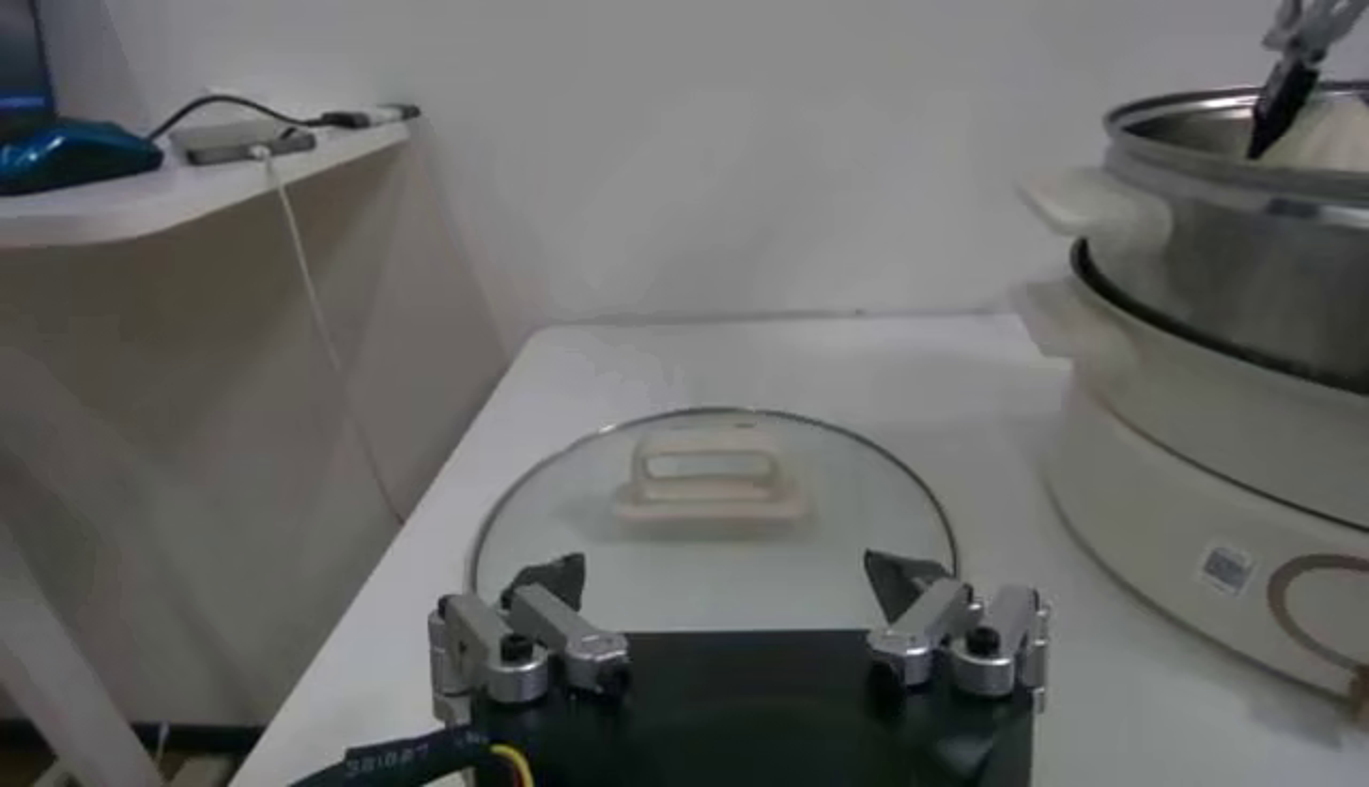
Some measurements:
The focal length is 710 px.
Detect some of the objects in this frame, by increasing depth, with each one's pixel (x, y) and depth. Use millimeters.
- stainless steel steamer pot: [1203, 242]; 281 mm
- white electric cooker: [1226, 492]; 301 mm
- blue computer mouse: [67, 152]; 420 mm
- glass pot lid: [702, 518]; 437 mm

